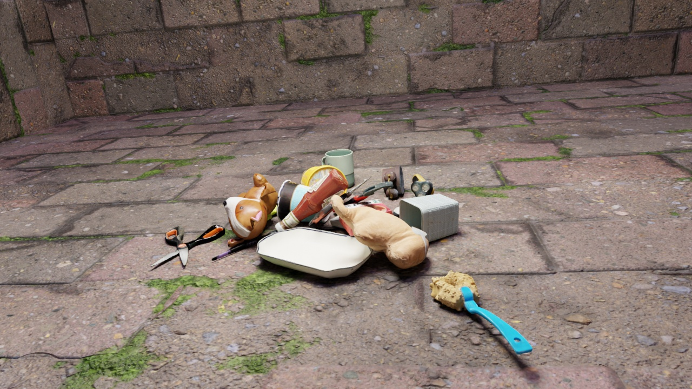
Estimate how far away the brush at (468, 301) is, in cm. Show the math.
Opposite edges: (431, 279), (531, 345)
True size parallel to the image plane ≈ 19.4 cm
Size in the image = sqrt((531 - 431)^2 + (345 - 279)^2) = 120 px
Focal length ≈ 500 px
Distance from the camera = focal length * true size / size in the image = 500 * 19.4 / 120 = 80.8 cm
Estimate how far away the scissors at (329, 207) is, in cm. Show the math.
Opposite edges: (309, 223), (369, 177)
True size parallel to the image plane ≈ 18.6 cm
Size in the image = sqrt((369 - 309)^2 + (223 - 177)^2) = 76 px
Distance from the camera = focal length * true size / size in the image = 500 * 18.6 / 76 = 122.4 cm
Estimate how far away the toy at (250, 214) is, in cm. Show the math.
Opposite edges: (227, 241), (277, 197)
True size parallel to the image plane ≈ 16.3 cm
Size in the image = sqrt((277 - 227)^2 + (241 - 197)^2) = 67 px
Distance from the camera = focal length * true size / size in the image = 500 * 16.3 / 67 = 121.6 cm
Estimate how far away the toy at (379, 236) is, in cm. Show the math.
Opposite edges: (330, 201), (426, 256)
True size parallel to the image plane ≈ 23.0 cm
Size in the image = sqrt((426 - 330)^2 + (256 - 201)^2) = 111 px
Distance from the camera = focal length * true size / size in the image = 500 * 23.0 / 111 = 103.6 cm
